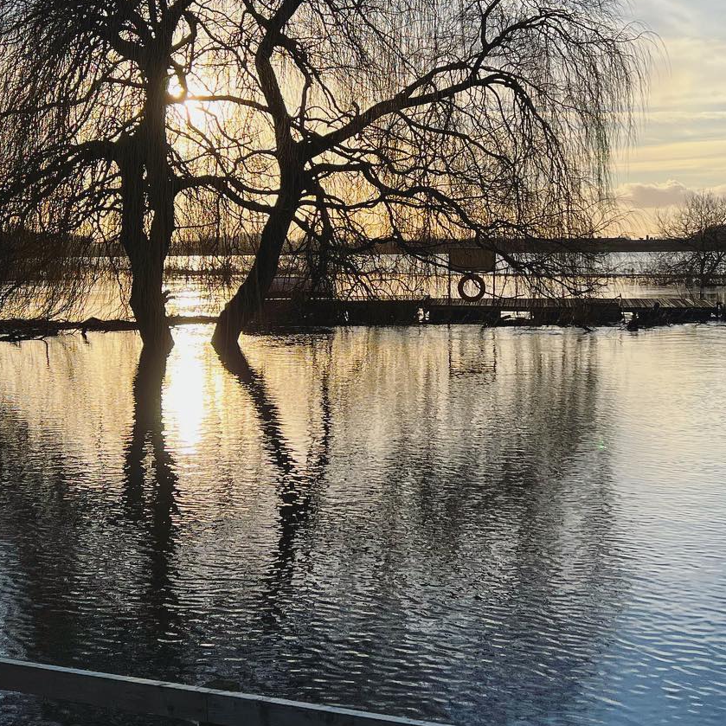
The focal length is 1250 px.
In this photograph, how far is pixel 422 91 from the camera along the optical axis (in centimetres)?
1773

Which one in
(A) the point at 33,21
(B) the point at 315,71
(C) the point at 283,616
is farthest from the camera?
(B) the point at 315,71

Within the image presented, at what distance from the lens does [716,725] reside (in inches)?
210

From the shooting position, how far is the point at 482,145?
57.4ft

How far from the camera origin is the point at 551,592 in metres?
7.39

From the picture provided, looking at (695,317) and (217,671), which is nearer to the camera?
(217,671)

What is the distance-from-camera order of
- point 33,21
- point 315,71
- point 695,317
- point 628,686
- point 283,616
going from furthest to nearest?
point 695,317 → point 315,71 → point 33,21 → point 283,616 → point 628,686

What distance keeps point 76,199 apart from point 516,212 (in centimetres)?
613

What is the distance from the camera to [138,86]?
14.2 meters

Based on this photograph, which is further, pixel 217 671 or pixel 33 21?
pixel 33 21

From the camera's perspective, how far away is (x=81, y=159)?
14.2 meters

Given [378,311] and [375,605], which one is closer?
[375,605]

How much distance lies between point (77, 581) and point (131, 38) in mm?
11658

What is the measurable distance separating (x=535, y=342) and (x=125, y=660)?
70.8 ft

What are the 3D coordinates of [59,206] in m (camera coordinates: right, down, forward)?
(-3.52, -1.82, 14.53)

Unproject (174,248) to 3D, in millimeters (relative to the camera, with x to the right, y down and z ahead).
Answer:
(-2471, -1500, 16426)

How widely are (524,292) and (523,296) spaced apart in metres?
4.28

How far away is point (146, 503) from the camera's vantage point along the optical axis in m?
10.1

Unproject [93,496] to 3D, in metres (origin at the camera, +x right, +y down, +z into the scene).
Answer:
(-2.21, 1.09, 10.47)

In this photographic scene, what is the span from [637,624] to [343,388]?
37.5 feet

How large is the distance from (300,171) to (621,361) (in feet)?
25.7

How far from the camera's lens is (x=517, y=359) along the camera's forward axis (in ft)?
75.0

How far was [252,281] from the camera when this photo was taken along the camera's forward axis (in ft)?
65.1
